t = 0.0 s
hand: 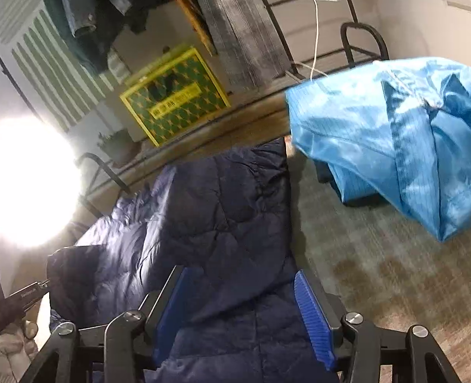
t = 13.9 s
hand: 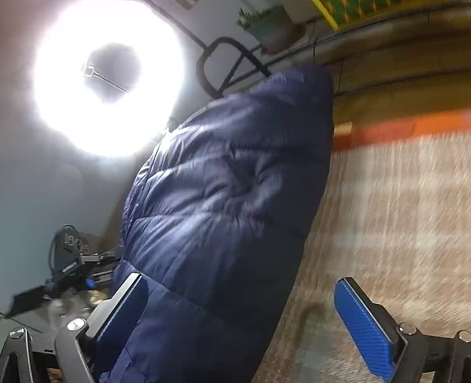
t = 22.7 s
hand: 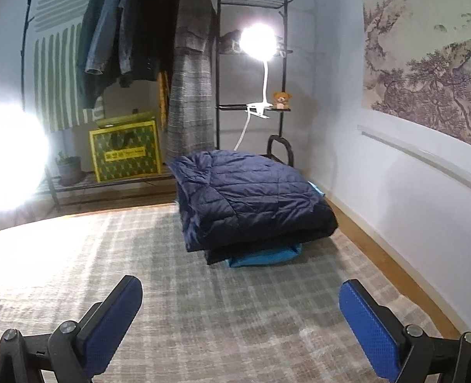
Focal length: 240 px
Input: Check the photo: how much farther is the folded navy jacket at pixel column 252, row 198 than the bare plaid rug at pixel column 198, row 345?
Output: Around 6.0 in
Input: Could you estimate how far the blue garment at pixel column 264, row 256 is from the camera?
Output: Around 17.3 in
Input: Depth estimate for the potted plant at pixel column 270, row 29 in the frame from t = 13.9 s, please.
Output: Around 23.3 in
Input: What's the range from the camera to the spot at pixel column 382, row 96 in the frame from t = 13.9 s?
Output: Around 21.7 in
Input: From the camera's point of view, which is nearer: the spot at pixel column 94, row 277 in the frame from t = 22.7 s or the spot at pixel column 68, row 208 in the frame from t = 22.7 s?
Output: The spot at pixel column 94, row 277 in the frame from t = 22.7 s
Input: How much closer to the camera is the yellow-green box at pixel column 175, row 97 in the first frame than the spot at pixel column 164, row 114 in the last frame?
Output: 8.7 in
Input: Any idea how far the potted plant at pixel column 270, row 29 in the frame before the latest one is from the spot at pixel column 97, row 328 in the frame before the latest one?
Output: Around 30.2 in
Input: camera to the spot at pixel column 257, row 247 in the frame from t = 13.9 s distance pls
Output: Around 5.5 in
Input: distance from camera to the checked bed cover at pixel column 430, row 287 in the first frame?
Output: Around 6.4 in
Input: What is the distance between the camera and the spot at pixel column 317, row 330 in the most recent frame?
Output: Around 12.3 in
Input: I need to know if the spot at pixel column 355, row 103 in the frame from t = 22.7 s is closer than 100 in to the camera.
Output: Yes
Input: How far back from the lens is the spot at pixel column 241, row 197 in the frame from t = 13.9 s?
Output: Around 6.6 in
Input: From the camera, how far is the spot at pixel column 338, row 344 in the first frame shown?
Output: Around 2.4 in
